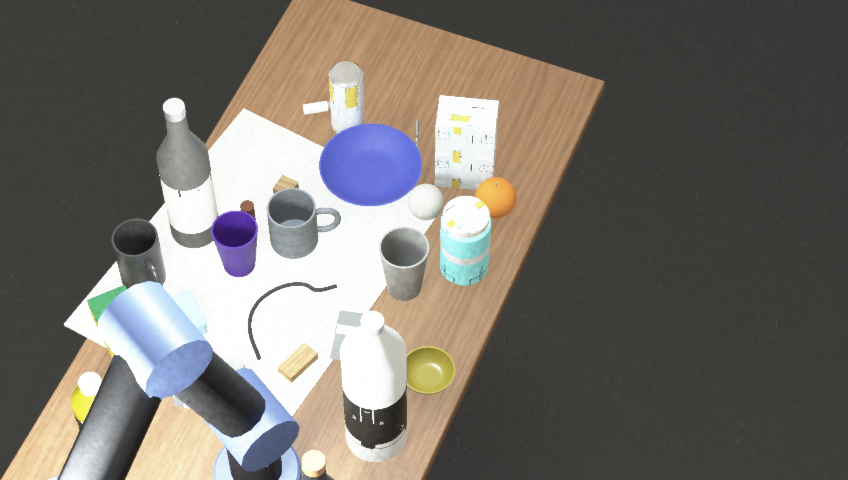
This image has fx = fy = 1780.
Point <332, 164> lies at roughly 2.8 m from the camera.
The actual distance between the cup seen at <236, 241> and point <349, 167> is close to 0.2 m.
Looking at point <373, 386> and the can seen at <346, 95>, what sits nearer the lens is point <373, 386>.
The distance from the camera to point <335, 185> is 2.8 m.
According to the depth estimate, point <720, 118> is 3.7 m from the camera.
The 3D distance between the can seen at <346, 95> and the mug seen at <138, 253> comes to 0.4 m.
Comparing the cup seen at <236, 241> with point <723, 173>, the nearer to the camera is the cup seen at <236, 241>.
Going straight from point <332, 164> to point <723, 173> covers 1.1 m.
